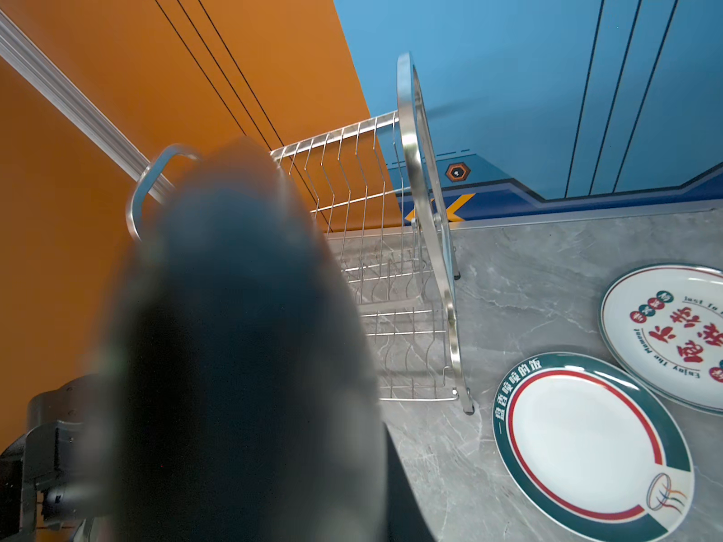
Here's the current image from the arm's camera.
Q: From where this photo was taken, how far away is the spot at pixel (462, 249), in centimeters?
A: 63.5
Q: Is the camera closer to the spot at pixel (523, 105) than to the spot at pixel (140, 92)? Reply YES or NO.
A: YES.
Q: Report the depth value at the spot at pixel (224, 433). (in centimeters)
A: 6.8
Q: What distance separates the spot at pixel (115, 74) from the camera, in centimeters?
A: 57.6
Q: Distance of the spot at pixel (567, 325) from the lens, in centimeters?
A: 49.5
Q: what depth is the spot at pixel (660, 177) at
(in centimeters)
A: 53.4
